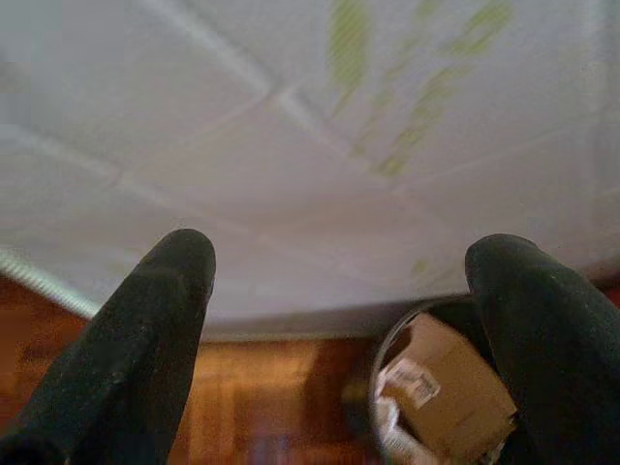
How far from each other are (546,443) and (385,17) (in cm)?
12.8

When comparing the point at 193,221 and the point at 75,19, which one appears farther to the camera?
the point at 193,221

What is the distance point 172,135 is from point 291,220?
0.112m

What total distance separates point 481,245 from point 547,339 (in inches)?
1.30

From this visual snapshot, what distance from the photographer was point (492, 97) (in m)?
0.169

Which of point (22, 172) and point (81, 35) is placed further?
point (22, 172)

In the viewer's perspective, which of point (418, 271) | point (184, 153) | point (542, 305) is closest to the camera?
point (542, 305)

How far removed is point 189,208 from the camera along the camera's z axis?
0.253 meters

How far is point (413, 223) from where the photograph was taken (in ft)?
0.956

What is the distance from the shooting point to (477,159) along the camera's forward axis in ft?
0.703

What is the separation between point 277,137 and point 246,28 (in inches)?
2.39

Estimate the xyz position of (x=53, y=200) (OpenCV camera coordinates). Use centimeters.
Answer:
(-15.3, -2.2, 23.8)

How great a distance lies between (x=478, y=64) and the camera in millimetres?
151

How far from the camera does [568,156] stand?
0.215 metres

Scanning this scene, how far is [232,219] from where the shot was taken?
27.1cm

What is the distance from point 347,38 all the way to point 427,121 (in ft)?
0.210

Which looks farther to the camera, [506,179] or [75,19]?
[506,179]

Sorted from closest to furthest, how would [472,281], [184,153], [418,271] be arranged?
[472,281] → [184,153] → [418,271]

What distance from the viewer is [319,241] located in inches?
12.44

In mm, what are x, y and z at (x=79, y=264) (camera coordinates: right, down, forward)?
(-201, 26, 351)

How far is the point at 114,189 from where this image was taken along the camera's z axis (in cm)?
22.7

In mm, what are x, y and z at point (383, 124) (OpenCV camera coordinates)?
(37, -52, 183)

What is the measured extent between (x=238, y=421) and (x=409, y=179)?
2.067 ft
